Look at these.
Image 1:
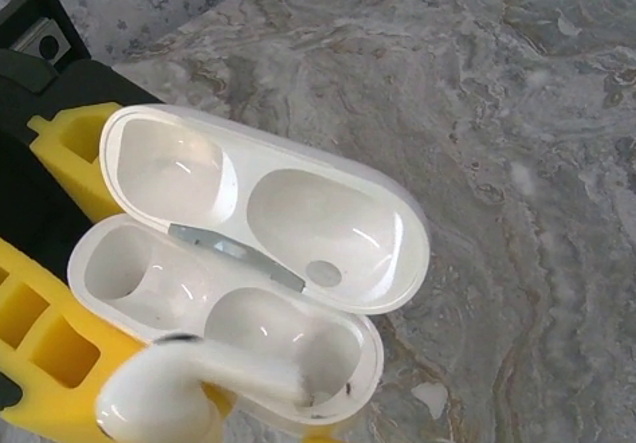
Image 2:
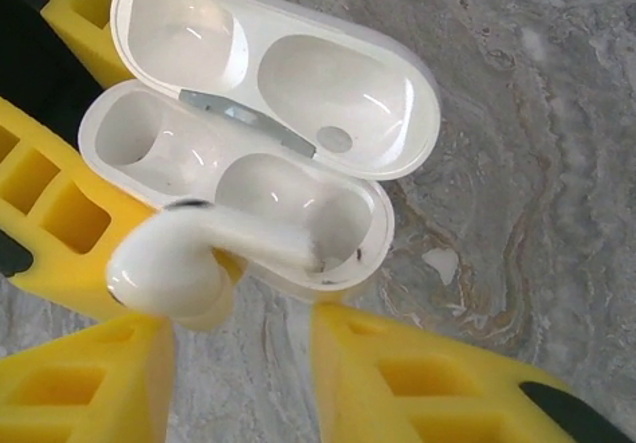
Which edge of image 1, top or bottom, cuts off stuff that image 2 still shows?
Bottom
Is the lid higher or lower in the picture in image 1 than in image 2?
Lower
